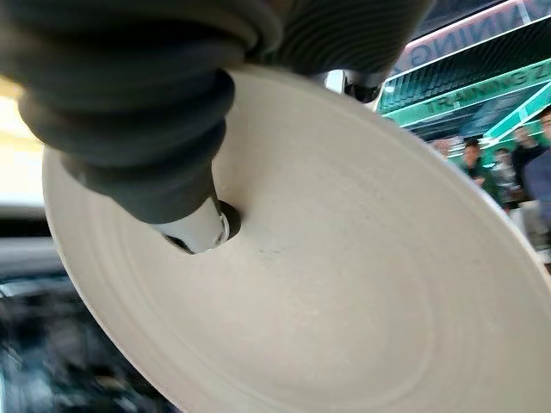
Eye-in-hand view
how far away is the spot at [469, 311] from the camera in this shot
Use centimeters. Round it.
approximately 8 centimeters
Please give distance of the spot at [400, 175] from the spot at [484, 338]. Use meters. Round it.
approximately 0.06 meters
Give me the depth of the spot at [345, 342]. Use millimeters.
approximately 137 millimeters
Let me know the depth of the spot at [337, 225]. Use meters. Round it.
approximately 0.10 meters
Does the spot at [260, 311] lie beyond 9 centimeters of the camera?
yep
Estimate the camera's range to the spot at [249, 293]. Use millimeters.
approximately 150 millimeters
